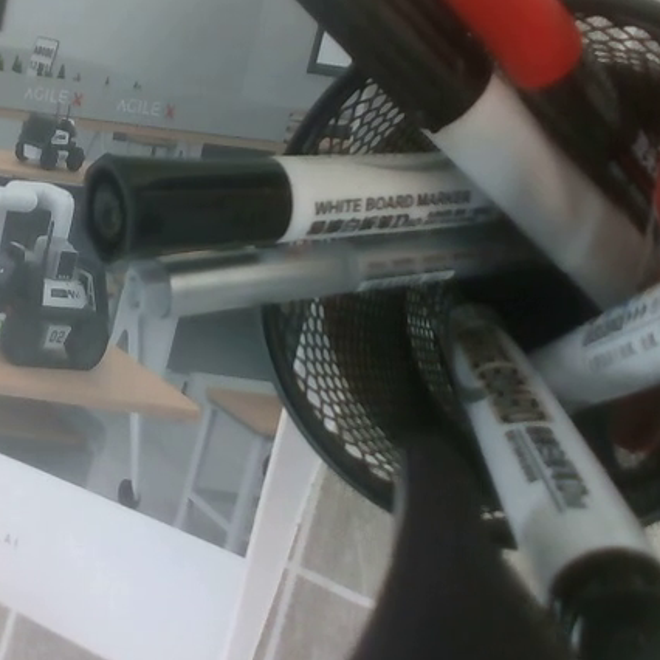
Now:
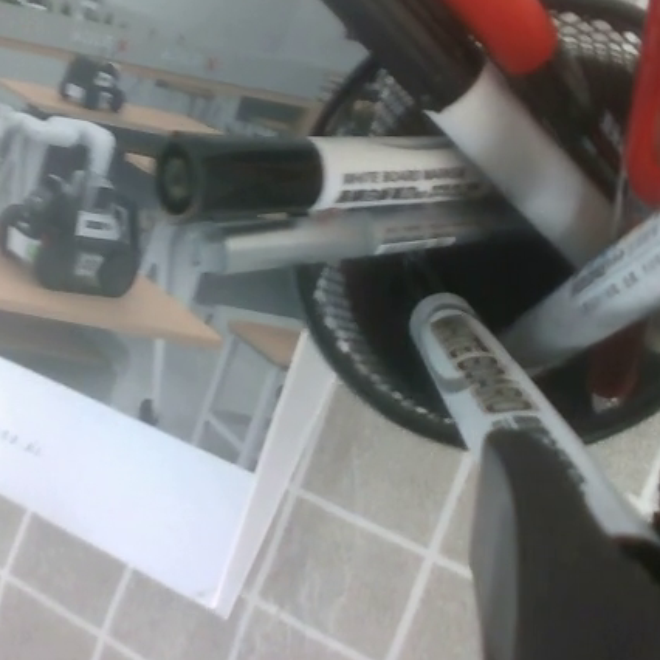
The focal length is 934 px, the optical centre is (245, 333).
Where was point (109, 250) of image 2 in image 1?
[76, 319]
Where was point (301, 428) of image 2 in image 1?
[295, 501]
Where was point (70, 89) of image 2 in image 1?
[27, 150]
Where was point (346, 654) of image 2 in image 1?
out of view
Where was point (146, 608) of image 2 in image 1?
out of view
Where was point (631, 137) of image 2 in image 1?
moved
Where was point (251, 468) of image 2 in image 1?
[241, 551]
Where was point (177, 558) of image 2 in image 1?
[170, 655]
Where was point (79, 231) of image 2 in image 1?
[45, 301]
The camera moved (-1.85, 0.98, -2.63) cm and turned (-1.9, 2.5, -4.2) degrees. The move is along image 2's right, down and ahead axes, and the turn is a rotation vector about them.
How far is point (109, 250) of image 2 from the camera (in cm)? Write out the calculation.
In image 1: (76, 319)
Lens distortion: small
Without the rotation = (76, 319) rotated by (1.9, -2.5, 4.2) degrees = (36, 274)
Parallax in x = 36 − 109 = -73 px
Pixels from centre = 36 − 245 = -209 px
Depth = (focal length × move right − pixels from centre × move ahead) ÷ parallax = (934 × (-1.85) − (-209) × (-2.63)) ÷ (-73) = (-1727.9 − 549.67) ÷ (-73) = -2277.57 ÷ (-73) = 31.2 cm
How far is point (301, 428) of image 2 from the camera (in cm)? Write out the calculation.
In image 1: (295, 501)
Lens distortion: small
Without the rotation = (295, 501) rotated by (1.9, -2.5, 4.2) degrees = (243, 471)
Parallax in x = 243 − 301 = -58 px
Pixels from centre = 243 − 245 = -2 px
Depth = (focal length × move right − pixels from centre × move ahead) ÷ parallax = (934 × (-1.85) − (-2) × (-2.63)) ÷ (-58) = (-1727.9 − 5.26) ÷ (-58) = -1733.16 ÷ (-58) = 29.9 cm
